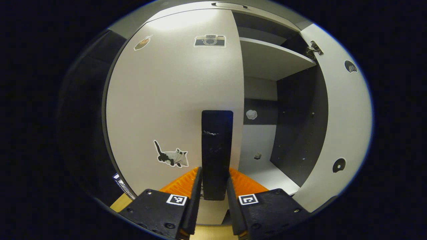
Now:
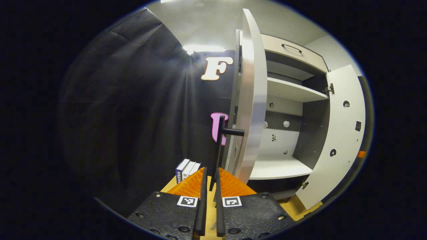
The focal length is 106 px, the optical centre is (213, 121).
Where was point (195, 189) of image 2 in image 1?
on the gripper
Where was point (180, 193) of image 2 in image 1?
on the gripper
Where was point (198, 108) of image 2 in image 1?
hidden
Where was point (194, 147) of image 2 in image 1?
hidden
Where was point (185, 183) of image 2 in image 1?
on the gripper
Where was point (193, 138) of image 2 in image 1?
hidden
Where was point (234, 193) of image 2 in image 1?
on the gripper
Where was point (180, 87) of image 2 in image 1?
hidden
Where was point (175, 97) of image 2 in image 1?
hidden
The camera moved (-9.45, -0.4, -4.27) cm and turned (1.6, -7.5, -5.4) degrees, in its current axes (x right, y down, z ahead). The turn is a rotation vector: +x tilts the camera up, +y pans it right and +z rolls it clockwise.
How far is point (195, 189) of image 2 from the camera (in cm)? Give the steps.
Match in image 1: it moves with the camera, so can't triangulate
Depth: about 7.0 cm
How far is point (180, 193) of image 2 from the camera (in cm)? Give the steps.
Match in image 1: it moves with the camera, so can't triangulate
Depth: about 6.2 cm
